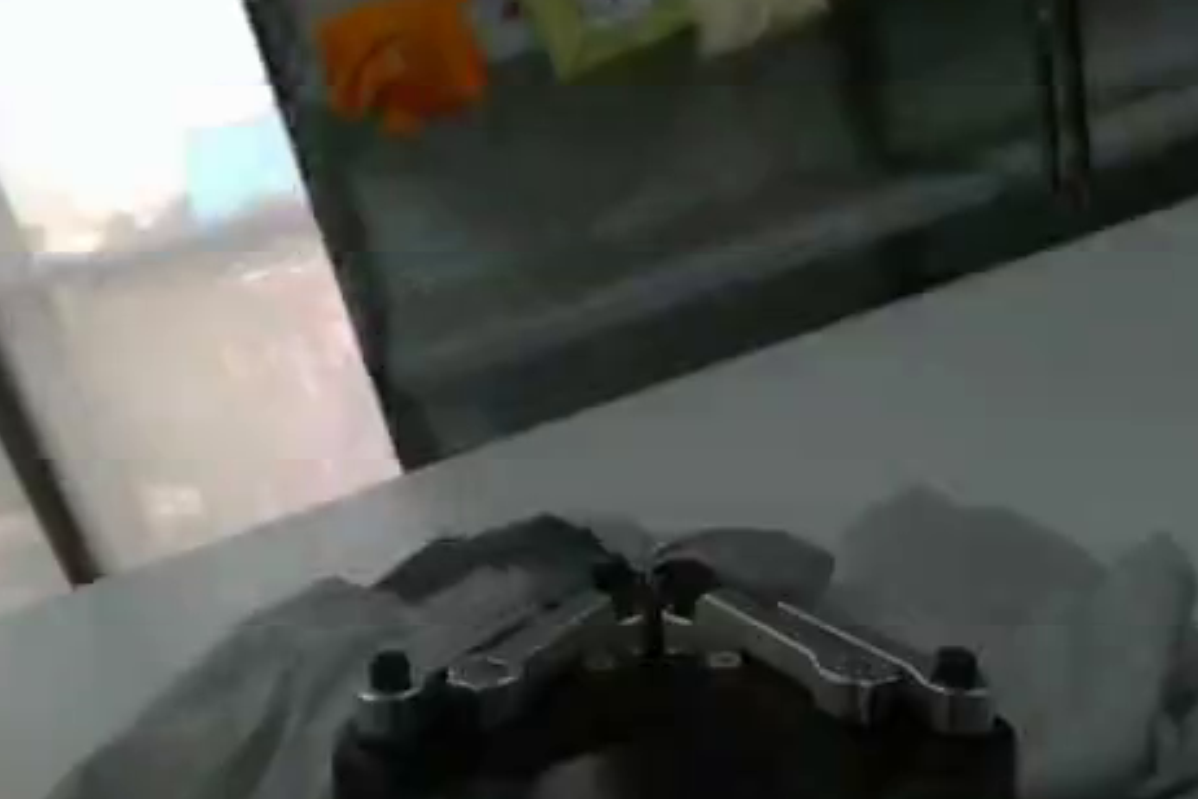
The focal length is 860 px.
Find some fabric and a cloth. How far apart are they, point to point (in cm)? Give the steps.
Fabric: at (605, 1), depth ≈ 105.6 cm
Cloth: at (403, 60), depth ≈ 99.7 cm
Offset across the image ≈ 25.5 cm
Depth offset = 105.6 - 99.7 = 5.9 cm
Straight-line distance = √(offset across the image² + depth offset²) = √(25.5² + 5.9²) = 26.2 cm
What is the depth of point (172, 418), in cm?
163.7
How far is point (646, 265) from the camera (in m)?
1.248
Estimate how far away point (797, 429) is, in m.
0.492
